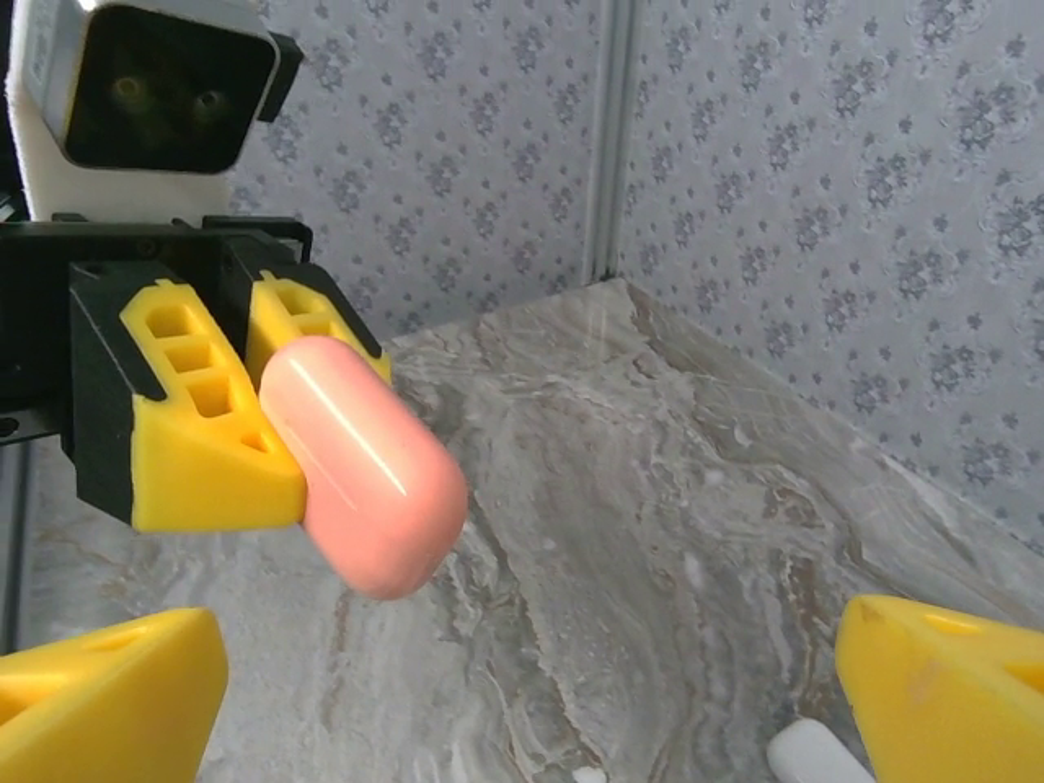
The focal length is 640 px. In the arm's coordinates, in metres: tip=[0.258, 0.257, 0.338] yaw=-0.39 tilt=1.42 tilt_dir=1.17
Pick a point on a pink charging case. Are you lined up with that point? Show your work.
Pink charging case: at (369, 473)
Spot straight below the gripper: below the image
Gap right in the image ≈ -0.032 m
Gap up in the image ≈ 0.041 m
Image right, in the arm's axes = (cos(yaw), sin(yaw)) = (cos(-0.39), sin(-0.39)) = (0.925, -0.380)
Image up, in the arm's axes = (-sin(yaw), cos(yaw)) = (0.380, 0.925)
Move = gap right · image right + gap up · image up = -0.032 · (0.925, -0.380) + 0.041 · (0.380, 0.925) = (-0.014, 0.050) m
Target = tip + move = (0.258, 0.257) + (-0.014, 0.050) = (0.244, 0.307) m
Distance to move = √((-0.014)² + 0.050²) = 0.052 m
Lined up (within 0.02 m)? 0.052 ≥ 0.02, so no
